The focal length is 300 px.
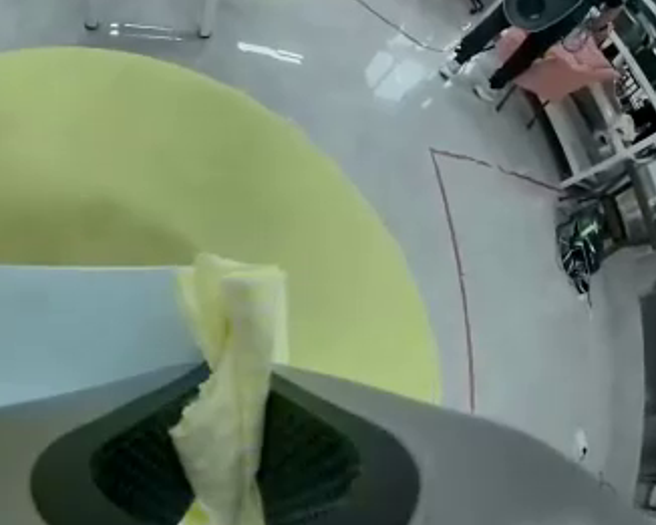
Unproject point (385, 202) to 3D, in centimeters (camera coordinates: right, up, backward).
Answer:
(24.9, 25.1, -131.2)

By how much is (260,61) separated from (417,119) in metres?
0.893

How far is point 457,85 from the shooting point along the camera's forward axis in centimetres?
192.7

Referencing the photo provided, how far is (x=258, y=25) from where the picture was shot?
1.200 meters

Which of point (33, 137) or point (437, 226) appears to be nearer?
point (33, 137)

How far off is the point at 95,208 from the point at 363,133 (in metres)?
1.351

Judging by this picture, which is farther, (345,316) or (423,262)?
(423,262)

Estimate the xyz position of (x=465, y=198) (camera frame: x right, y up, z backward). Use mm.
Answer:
(740, 319, -1612)

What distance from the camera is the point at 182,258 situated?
0.557ft

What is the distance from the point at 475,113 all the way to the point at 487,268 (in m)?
1.080

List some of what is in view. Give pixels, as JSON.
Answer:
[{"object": "bunched pale yellow cloth", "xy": [232, 373]}]

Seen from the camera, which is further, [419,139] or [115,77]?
[419,139]

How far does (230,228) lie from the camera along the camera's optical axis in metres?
0.188

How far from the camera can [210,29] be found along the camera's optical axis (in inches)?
39.41

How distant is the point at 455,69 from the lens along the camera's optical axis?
6.195 ft

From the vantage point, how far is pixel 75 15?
73.7 cm

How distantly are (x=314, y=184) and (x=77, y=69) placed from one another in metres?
0.210

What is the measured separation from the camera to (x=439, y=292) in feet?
4.512
